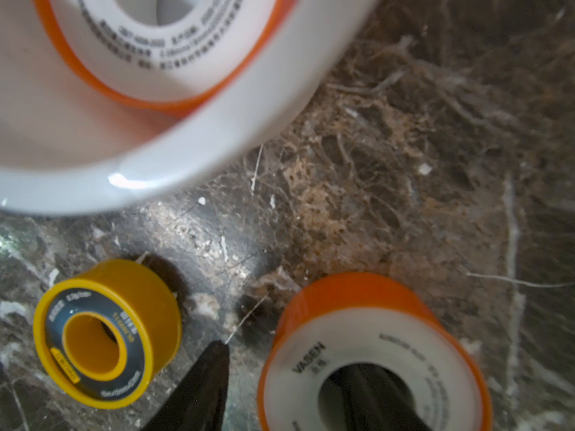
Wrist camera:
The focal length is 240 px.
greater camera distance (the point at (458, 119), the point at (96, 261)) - The point at (96, 261)
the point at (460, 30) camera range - 8 cm
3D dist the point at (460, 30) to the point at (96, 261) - 17 cm
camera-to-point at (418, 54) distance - 8 cm
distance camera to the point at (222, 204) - 10 cm
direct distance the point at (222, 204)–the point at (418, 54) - 9 cm
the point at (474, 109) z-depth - 8 cm
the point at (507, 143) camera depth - 8 cm
